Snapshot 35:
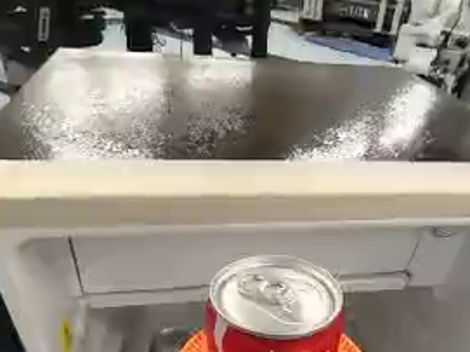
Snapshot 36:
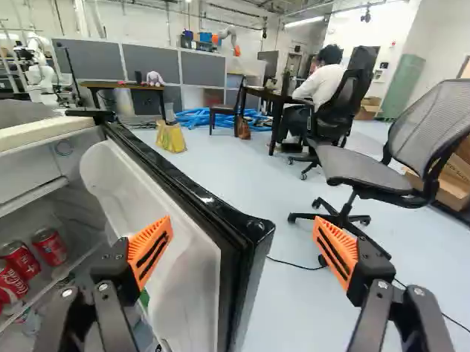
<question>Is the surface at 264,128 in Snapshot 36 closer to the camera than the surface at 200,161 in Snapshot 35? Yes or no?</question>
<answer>no</answer>
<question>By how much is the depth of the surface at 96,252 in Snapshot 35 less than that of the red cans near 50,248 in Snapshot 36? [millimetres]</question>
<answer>118 mm</answer>
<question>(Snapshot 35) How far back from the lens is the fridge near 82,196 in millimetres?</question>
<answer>251 mm</answer>
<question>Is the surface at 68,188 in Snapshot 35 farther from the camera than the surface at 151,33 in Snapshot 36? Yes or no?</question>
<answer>no</answer>
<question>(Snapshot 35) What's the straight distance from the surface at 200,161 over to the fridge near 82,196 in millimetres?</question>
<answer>82 mm</answer>
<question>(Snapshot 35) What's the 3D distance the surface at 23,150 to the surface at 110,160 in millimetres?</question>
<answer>59 mm</answer>
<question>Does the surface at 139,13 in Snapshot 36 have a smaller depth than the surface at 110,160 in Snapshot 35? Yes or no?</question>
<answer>no</answer>
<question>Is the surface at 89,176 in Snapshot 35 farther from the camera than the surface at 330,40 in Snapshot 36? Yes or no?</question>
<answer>no</answer>
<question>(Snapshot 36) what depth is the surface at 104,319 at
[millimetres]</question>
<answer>87 mm</answer>
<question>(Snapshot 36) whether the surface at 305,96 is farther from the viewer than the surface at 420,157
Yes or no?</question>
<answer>yes</answer>
